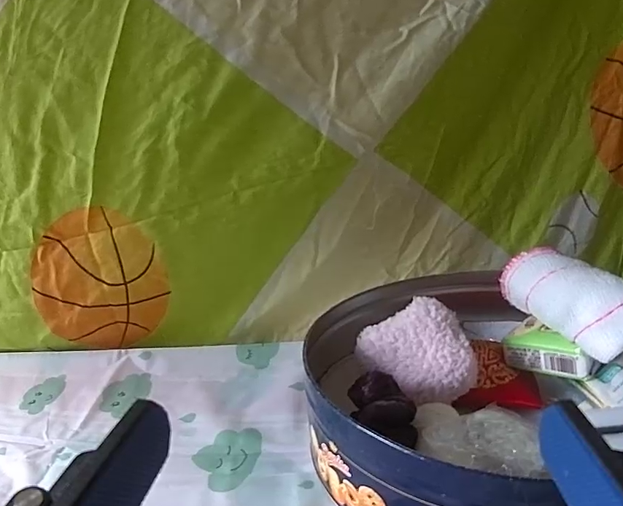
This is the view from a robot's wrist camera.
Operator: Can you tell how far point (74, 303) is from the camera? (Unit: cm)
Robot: roughly 38.0cm
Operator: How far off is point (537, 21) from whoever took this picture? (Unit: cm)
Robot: roughly 33.3cm
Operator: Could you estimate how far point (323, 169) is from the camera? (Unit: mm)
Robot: roughly 359mm
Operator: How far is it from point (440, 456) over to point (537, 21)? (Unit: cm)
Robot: roughly 37.3cm
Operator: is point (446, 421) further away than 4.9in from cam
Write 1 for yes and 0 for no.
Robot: 1
